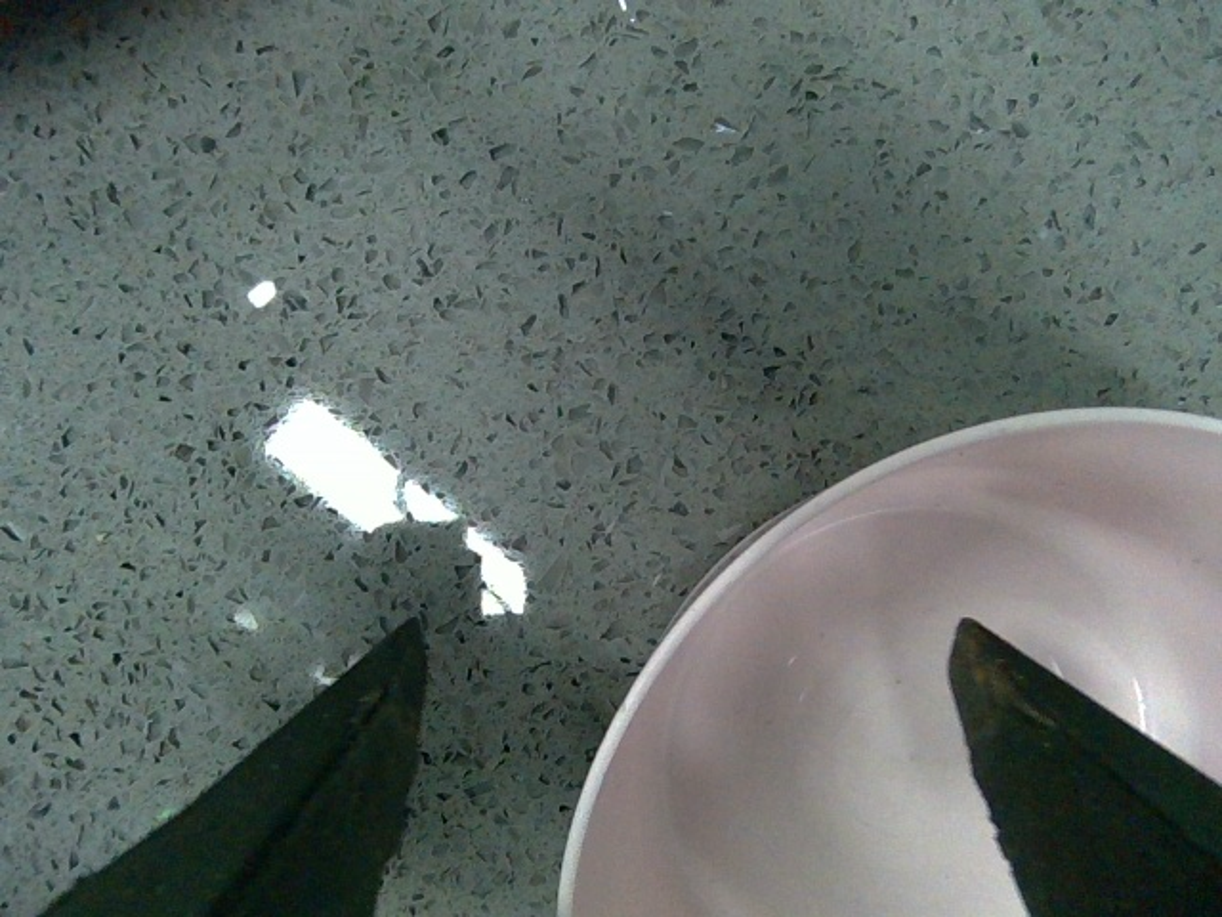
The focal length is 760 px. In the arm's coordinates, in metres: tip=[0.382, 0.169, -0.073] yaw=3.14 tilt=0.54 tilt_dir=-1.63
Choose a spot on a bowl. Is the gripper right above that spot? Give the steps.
Bowl: at (783, 772)
Where the gripper would land: (655, 610)
Gap right in the image ≈ 0.022 m
Gap up in the image ≈ -0.026 m
Image right, in the arm's axes = (cos(yaw), sin(yaw)) = (cos(3.14), sin(3.14)) = (-1.000, 0.002)
Image up, in the arm's axes = (-sin(yaw), cos(yaw)) = (-0.002, -1.000)
Move = gap right · image right + gap up · image up = 0.022 · (-1.000, 0.002) + (-0.026) · (-0.002, -1.000) = (-0.022, 0.026) m
New position = tip + move = (0.382, 0.169) + (-0.022, 0.026) = (0.360, 0.195) m
Length of the move = √((-0.022)² + 0.026²) = 0.034 m
Lined up (within 0.02 m)? 0.034 ≥ 0.02, so no
